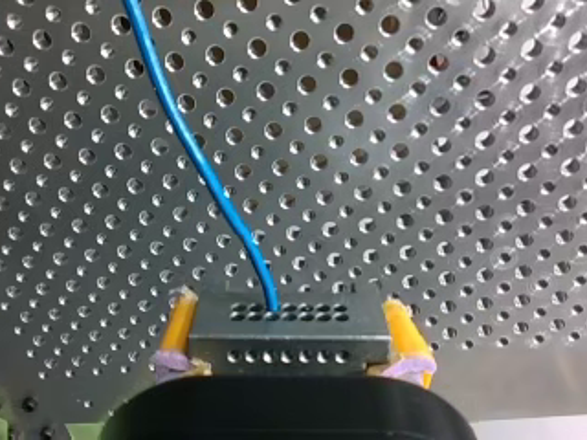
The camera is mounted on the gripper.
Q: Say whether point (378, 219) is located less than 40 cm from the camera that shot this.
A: Yes
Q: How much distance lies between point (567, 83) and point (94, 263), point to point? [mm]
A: 266 mm
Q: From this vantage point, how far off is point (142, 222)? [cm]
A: 30.9 cm
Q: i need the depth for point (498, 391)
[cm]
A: 35.2 cm
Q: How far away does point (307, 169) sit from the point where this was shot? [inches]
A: 11.2 in
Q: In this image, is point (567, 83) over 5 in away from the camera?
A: Yes
